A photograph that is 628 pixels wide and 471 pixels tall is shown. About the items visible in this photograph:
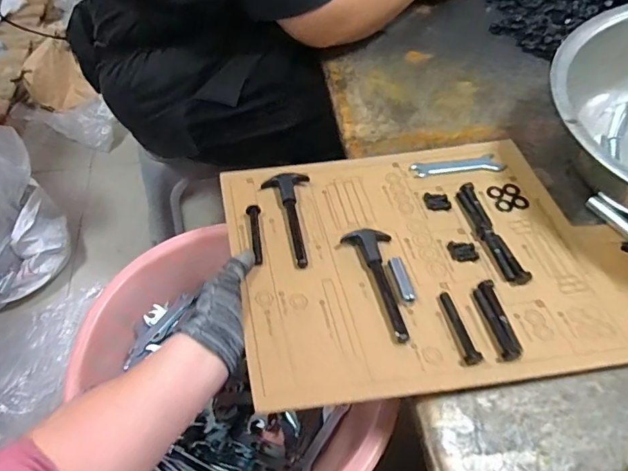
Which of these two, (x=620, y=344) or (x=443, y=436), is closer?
(x=443, y=436)

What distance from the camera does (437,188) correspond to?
0.597 m

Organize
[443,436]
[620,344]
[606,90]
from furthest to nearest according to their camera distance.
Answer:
[606,90]
[620,344]
[443,436]

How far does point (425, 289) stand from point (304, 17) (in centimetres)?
46.2

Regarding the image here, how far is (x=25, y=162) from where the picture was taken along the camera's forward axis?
1197mm

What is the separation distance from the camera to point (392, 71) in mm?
763

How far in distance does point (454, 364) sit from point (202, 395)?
22.8 centimetres

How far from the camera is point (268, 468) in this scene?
0.578 m

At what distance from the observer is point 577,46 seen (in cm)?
60.6

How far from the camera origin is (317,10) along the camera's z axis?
0.714 m

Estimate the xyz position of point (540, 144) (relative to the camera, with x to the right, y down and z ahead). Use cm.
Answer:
(28.9, -11.8, 66.0)

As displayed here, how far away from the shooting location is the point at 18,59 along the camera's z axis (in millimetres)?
1793

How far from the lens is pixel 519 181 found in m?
0.612

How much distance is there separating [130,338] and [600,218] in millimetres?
591

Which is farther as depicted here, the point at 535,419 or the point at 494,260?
the point at 494,260

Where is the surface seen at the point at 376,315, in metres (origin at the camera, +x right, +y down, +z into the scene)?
(0.059, 0.078, 0.477)

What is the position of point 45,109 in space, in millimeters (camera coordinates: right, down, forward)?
(-1083, -508, 1816)

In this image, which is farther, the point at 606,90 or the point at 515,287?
the point at 606,90

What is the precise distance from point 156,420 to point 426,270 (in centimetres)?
30.5

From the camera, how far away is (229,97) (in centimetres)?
81.4

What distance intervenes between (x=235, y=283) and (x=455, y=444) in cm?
23.8

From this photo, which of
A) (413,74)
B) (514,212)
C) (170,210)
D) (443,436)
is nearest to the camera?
(443,436)

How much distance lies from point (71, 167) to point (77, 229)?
0.310 meters
